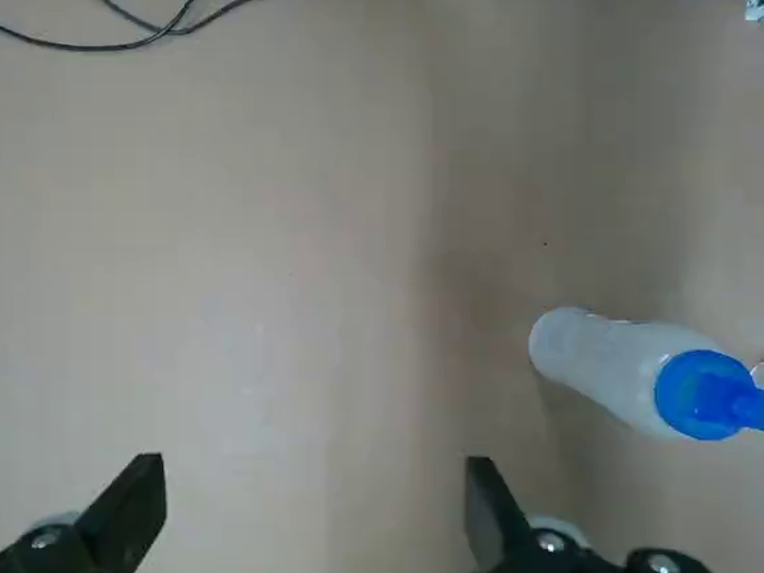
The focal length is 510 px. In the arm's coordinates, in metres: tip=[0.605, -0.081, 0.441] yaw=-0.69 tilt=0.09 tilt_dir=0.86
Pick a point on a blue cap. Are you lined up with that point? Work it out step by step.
Blue cap: pixel (709, 399)
Where the gripper would land: (343, 329)
Error right in the picture ≈ 0.252 m
Error up in the picture ≈ -0.026 m
Picture right, in the arm's axes = (cos(yaw), sin(yaw)) = (cos(-0.69), sin(-0.69)) = (0.771, -0.637)
Picture up, in the arm's axes = (-sin(yaw), cos(yaw)) = (0.637, 0.771)
Move = error right * picture right + error up * picture up = 0.252 * (0.771, -0.637) + (-0.026) * (0.637, 0.771) = (0.178, -0.181) m
Goal = tip + move = (0.605, -0.081) + (0.178, -0.181) = (0.783, -0.262) m
Distance to move = sqrt(0.178^2 + (-0.181)^2) = 0.254 m
Lined up (within 0.02 m)? 0.254 >= 0.02, so no
